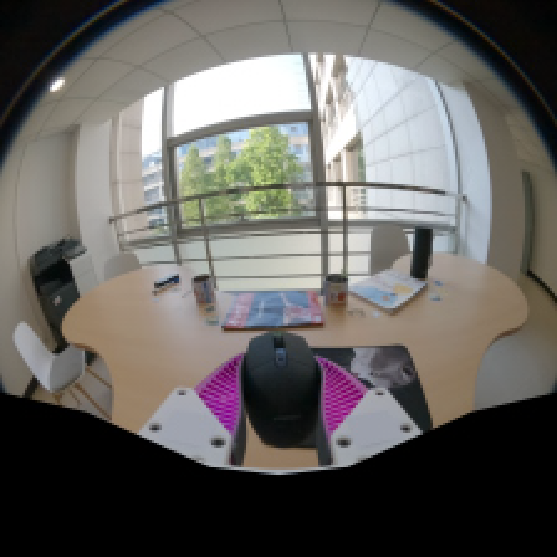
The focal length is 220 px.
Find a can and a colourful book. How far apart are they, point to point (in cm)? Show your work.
Can: at (202, 284), depth ~ 69.6 cm
Colourful book: at (247, 309), depth ~ 66.3 cm
Offset in the image plane ~ 17.4 cm
Depth offset = 69.6 - 66.3 = 3.3 cm
Straight-line distance = sqrt(offset in the image plane**2 + depth offset**2) = sqrt(17.4**2 + 3.3**2) = 17.7 cm
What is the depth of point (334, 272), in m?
2.03
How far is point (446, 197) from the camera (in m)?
1.66
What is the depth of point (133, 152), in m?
2.12
